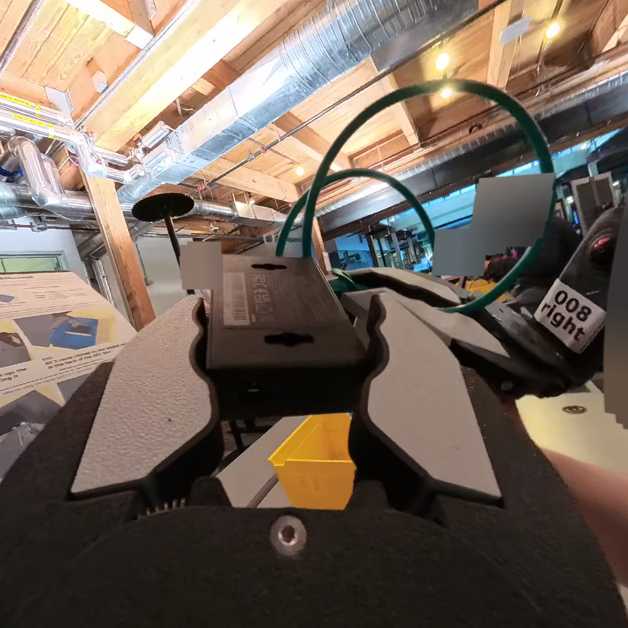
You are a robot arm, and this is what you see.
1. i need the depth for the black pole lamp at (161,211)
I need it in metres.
About 2.048 metres.
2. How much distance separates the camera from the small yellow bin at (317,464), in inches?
About 18.1 inches.
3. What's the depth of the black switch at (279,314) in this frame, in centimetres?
About 11.7 centimetres.
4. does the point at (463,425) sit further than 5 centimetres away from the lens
Yes.
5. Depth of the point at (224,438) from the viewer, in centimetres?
About 287.8 centimetres.
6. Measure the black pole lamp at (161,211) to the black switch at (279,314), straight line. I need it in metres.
About 2.292 metres.
